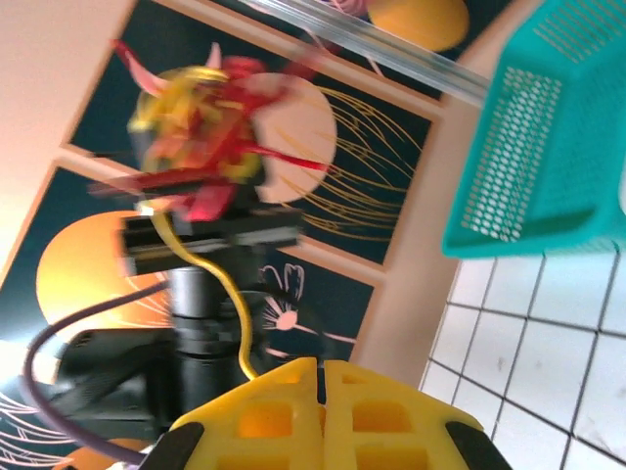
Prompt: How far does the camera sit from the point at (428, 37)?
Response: ~708 millimetres

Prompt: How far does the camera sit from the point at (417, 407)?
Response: ~67 millimetres

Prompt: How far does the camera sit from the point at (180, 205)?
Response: ~188 millimetres

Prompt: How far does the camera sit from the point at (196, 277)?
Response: ~204 millimetres

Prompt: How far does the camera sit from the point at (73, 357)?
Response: ~229 millimetres

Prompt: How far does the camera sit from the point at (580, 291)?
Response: ~407 millimetres

